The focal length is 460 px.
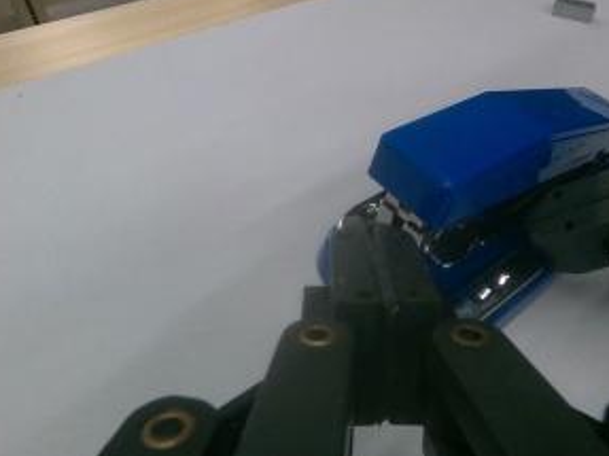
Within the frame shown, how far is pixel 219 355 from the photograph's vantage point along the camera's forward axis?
0.134 metres

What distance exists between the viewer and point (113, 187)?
0.176 metres

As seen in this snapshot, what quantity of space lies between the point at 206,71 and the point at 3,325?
14.6 cm

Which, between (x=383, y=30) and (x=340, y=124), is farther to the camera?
(x=383, y=30)

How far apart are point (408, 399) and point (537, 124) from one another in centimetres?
8.4

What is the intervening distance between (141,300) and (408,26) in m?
0.217

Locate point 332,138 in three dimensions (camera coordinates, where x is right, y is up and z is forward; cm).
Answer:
(1.2, 3.8, 19.9)

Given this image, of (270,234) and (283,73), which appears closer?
(270,234)

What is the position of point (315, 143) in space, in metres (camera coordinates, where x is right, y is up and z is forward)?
(0.005, 0.036, 0.197)

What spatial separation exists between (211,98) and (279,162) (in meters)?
0.053

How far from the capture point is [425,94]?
22.3cm

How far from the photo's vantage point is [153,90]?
218 mm

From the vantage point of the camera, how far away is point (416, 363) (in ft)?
0.228

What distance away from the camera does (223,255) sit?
15.7 centimetres

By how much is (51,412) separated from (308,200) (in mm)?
104

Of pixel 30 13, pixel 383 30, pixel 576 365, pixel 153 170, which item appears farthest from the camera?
pixel 30 13

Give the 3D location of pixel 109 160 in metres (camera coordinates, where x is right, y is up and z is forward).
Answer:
(-0.077, 0.027, 0.186)

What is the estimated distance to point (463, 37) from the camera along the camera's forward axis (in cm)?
26.3

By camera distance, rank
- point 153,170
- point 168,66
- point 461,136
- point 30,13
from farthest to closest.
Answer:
1. point 30,13
2. point 168,66
3. point 153,170
4. point 461,136

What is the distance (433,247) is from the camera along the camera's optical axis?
0.119m

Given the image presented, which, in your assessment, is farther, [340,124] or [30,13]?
[30,13]

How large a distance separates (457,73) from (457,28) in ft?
0.165

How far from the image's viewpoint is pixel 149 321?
0.461 ft
